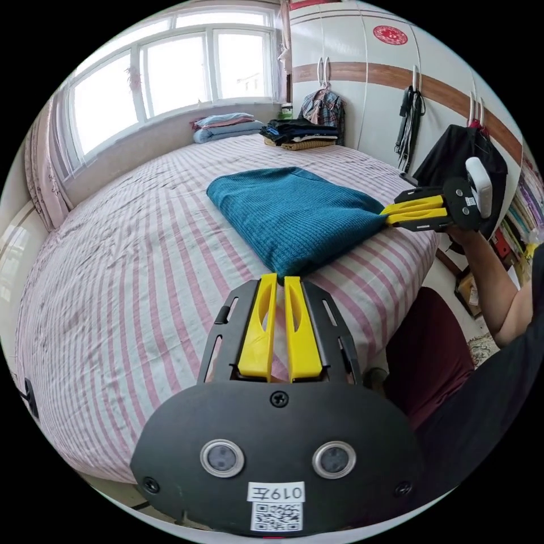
What's the depth of the surface at (254, 344) in this frame? (Unit: cm)
7.2
Which of the surface at (254, 222) and the surface at (222, 366) is at the greater distance from the camera?
surface at (254, 222)
The surface at (347, 220) is less than 10 cm from camera, true? Answer yes or no.
No
Identify whichever of the surface at (379, 273) and the surface at (158, 378) lies farther from the camera.
surface at (379, 273)
camera to the surface at (174, 354) distance pls
(Unit: cm)
15.9
If you stretched a string from the surface at (379, 273) straight to the surface at (347, 220), how long would it be? (Unit: cm)
9.4
